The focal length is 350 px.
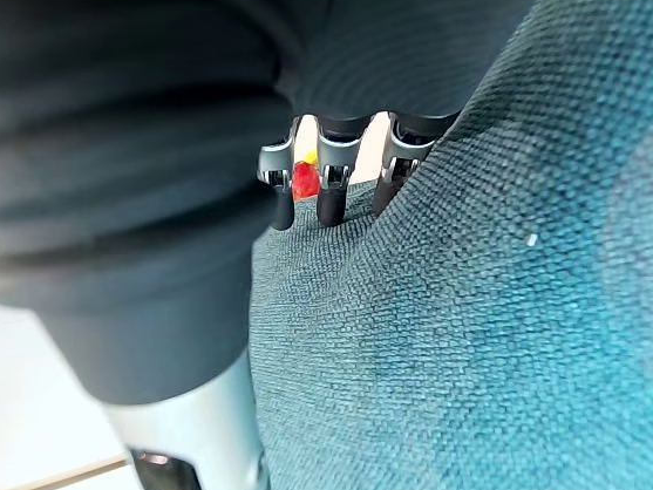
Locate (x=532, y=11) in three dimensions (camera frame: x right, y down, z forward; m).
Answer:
(0.046, -0.052, 0.081)

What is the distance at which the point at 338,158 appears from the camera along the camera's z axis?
0.152 meters

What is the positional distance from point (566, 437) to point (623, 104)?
0.232ft

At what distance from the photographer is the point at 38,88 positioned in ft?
0.133

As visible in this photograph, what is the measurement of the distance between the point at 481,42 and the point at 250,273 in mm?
67

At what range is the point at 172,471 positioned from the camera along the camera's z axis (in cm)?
6.8

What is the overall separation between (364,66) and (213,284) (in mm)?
54

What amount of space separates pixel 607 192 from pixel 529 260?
2.0cm

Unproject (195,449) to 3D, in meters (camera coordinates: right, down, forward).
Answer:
(-0.026, 0.041, 0.068)

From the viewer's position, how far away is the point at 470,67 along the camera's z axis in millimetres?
83

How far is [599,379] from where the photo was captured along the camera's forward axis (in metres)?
0.078

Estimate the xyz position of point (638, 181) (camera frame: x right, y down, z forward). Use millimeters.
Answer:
(60, -12, 71)

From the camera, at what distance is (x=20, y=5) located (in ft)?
0.124

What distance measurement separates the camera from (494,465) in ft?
0.299

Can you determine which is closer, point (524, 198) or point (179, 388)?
point (179, 388)

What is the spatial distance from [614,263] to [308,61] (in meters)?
0.074

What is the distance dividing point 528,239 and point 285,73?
0.065 metres

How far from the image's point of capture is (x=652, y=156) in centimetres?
7.0

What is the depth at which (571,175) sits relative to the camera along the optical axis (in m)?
0.079

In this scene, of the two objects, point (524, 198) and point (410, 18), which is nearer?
point (410, 18)
